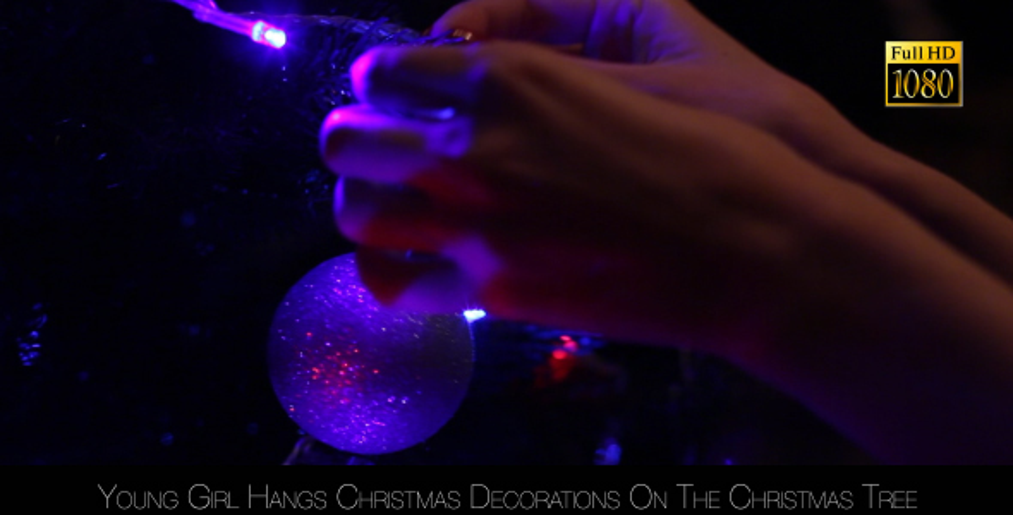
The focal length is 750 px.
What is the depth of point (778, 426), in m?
0.289
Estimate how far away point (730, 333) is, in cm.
19.3
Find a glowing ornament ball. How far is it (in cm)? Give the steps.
Location: (364, 363)
Endpoints: (273, 321), (457, 407)
Span in pixels = sqrt((457 - 273)^2 + (407 - 321)^2) = 203 px
True span ≈ 6.0 cm
Depth = focal length * true span / span in pixels = 750 * 6.0 / 203 = 22.2 cm
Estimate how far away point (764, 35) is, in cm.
31.9
